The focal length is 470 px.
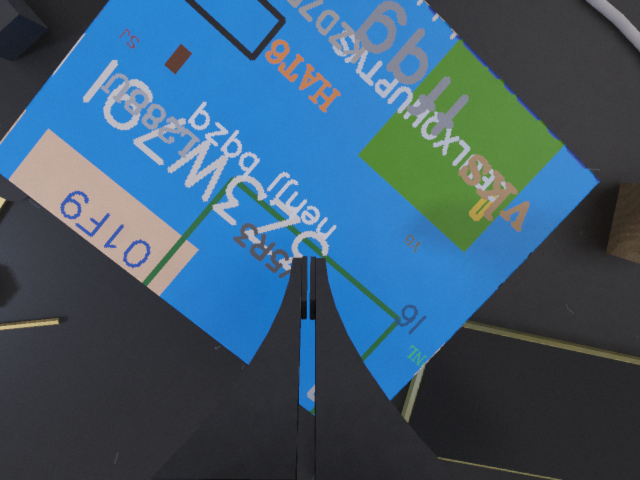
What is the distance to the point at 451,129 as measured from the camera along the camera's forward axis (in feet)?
0.492

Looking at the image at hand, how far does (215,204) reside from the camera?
0.149 meters

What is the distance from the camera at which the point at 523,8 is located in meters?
0.206

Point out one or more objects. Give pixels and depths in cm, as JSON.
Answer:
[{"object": "phone", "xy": [553, 407], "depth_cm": 23.6}, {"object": "box", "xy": [296, 167], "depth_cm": 14.9}]

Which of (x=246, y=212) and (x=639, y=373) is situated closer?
(x=246, y=212)

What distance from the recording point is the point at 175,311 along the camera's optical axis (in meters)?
0.221

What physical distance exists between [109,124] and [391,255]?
9.9cm

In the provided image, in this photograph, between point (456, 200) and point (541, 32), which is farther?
point (541, 32)

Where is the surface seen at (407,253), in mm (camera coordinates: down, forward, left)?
(5, 157, -29)

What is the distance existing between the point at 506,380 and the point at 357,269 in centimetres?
12.4

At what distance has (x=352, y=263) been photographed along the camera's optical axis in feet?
0.512

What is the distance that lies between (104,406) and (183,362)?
45 millimetres

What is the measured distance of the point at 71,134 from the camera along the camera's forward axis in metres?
0.142

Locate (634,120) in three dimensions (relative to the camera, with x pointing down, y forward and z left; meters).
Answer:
(-0.056, 0.219, -0.147)

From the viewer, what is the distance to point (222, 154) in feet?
0.480

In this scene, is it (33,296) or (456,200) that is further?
(33,296)

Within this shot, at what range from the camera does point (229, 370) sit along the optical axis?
0.229 m

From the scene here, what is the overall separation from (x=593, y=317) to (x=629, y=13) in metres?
0.143
